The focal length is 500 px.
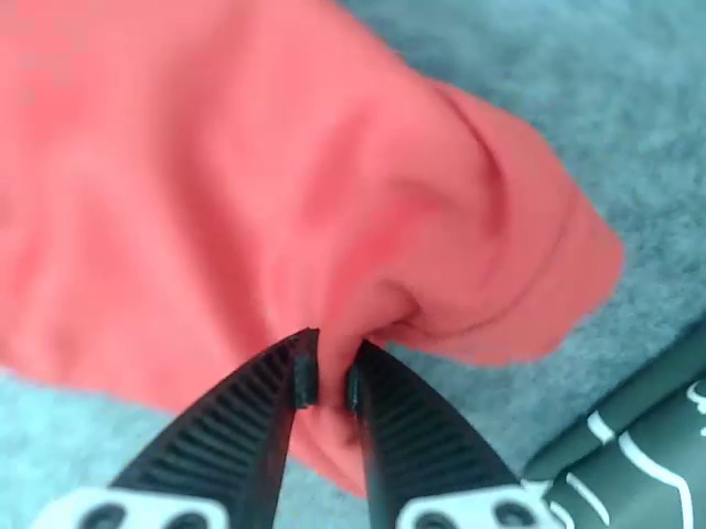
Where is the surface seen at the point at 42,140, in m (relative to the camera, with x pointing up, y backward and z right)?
(0.033, -0.133, -0.086)

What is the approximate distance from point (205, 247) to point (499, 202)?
0.269 feet

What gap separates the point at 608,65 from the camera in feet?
0.38

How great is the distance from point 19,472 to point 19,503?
0.02 m

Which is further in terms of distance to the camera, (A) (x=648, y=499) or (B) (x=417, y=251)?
(A) (x=648, y=499)

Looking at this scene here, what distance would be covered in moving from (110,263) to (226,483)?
9.2 centimetres

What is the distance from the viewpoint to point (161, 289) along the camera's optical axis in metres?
0.15

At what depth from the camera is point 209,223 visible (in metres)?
0.14

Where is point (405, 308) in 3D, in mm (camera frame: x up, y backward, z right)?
(-12, -137, 12)

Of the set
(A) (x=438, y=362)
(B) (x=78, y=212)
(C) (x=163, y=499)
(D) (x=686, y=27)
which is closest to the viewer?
(C) (x=163, y=499)

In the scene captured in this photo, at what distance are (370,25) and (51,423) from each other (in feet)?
0.60

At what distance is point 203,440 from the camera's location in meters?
0.09

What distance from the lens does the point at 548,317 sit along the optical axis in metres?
0.14

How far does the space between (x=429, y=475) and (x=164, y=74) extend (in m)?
0.11

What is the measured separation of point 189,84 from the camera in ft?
0.41

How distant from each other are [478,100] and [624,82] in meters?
0.04

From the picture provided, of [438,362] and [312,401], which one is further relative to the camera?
[438,362]

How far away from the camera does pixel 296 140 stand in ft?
0.42

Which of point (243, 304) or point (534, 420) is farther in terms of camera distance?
point (534, 420)

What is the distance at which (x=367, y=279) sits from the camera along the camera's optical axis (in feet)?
0.44

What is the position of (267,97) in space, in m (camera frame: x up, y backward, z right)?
(0.042, -0.124, -0.024)

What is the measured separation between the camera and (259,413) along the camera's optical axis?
0.10m

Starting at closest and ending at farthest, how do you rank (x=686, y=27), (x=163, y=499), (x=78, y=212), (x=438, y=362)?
(x=163, y=499) → (x=686, y=27) → (x=78, y=212) → (x=438, y=362)
